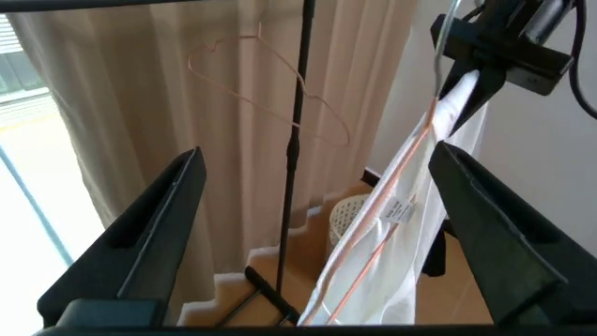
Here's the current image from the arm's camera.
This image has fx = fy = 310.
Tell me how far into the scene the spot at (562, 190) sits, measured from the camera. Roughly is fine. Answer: Approximately 43 inches.
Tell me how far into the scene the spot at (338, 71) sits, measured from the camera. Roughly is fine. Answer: Approximately 43 inches.
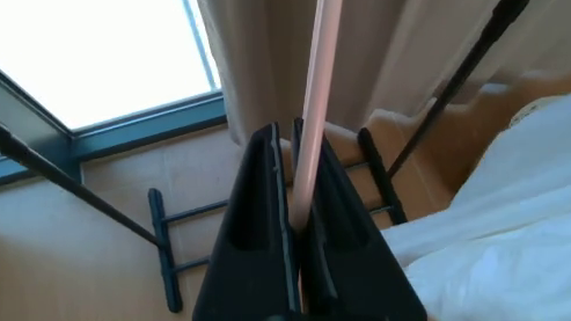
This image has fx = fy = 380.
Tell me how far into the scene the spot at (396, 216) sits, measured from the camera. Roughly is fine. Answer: Approximately 47 inches.
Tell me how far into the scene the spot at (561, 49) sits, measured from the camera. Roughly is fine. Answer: Approximately 45 inches.
